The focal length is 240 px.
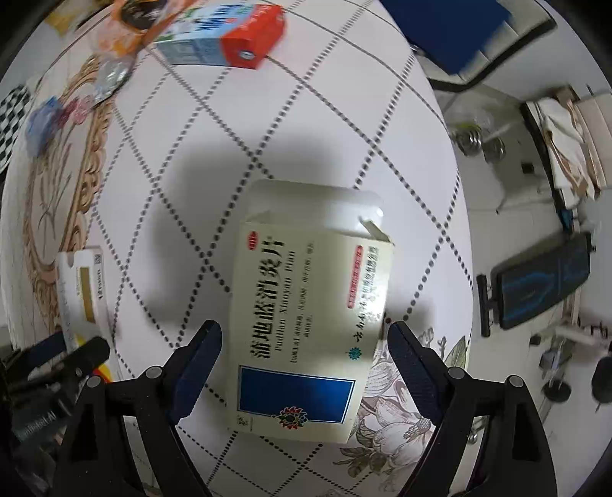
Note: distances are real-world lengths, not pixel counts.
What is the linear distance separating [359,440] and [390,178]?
0.575 ft

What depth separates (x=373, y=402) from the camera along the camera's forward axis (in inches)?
5.01

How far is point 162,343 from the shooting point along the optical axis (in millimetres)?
133

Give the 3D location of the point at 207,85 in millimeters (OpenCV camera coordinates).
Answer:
(-69, -127, 127)

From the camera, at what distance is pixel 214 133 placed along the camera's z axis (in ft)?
0.42

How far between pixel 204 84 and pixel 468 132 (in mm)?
1057

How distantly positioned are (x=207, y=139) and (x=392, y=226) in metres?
0.12

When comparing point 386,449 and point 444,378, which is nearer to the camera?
point 444,378

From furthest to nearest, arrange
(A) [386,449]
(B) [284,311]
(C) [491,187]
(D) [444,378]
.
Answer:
(C) [491,187] → (A) [386,449] → (B) [284,311] → (D) [444,378]

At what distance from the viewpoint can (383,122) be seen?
12.4cm

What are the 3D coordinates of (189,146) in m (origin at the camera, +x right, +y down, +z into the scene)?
(-0.074, -0.074, 0.129)

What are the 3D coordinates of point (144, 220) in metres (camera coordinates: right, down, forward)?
(-0.106, -0.026, 0.131)

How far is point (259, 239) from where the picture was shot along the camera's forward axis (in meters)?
0.11

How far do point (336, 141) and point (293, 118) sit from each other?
0.102ft

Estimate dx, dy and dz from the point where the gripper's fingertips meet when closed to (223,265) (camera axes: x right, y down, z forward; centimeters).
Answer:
(-4.7, -3.4, 0.2)

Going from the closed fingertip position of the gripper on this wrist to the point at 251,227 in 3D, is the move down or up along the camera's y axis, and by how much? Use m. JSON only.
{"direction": "up", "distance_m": 0.052}

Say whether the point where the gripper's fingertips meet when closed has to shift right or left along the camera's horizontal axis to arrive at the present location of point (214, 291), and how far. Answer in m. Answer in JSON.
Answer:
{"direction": "left", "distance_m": 0.054}

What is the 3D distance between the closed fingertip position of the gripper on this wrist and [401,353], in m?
0.06

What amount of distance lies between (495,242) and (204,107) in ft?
3.89

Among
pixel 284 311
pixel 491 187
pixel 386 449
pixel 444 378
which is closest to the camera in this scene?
pixel 444 378

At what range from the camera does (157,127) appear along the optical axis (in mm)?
129

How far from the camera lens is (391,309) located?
0.413 feet

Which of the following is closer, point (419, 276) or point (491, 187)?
point (419, 276)

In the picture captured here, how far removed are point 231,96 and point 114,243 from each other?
0.13 meters

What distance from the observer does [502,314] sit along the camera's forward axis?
29.72 inches

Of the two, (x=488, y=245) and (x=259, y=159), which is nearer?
(x=259, y=159)

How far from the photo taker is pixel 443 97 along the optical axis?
22.17 inches
